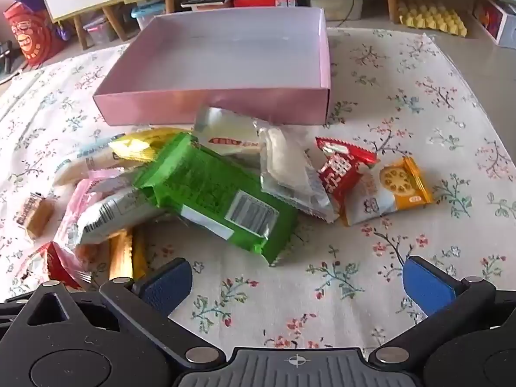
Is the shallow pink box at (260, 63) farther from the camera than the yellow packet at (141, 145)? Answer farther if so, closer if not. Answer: Farther.
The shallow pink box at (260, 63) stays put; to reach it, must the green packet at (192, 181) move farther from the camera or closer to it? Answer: Farther.
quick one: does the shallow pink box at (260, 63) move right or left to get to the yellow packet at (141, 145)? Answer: Left.
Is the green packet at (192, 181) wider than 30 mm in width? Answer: Yes.
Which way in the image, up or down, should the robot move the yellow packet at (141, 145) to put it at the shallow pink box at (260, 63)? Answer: Up.
